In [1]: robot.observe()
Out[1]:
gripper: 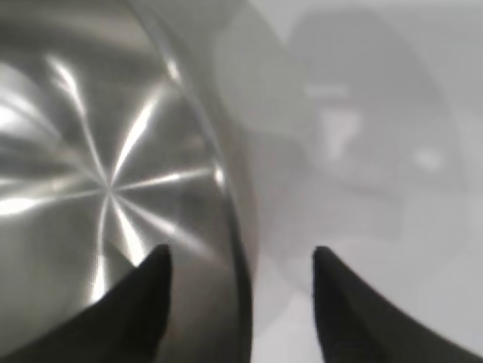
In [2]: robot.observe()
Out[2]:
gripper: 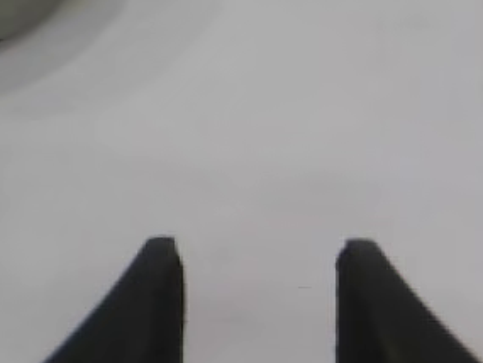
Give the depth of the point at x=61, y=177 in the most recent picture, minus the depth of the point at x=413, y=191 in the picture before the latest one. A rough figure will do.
15 centimeters
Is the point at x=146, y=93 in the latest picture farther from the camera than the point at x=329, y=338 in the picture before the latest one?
yes
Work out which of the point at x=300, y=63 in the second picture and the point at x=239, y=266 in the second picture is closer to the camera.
the point at x=239, y=266 in the second picture
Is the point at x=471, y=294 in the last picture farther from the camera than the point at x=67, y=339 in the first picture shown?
yes
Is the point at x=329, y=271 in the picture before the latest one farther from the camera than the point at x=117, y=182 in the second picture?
no
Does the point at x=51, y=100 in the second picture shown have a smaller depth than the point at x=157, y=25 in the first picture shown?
no
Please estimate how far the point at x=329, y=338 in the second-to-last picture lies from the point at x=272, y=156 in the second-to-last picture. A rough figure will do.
9 centimeters
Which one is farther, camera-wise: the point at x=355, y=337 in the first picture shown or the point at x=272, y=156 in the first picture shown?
the point at x=272, y=156 in the first picture shown
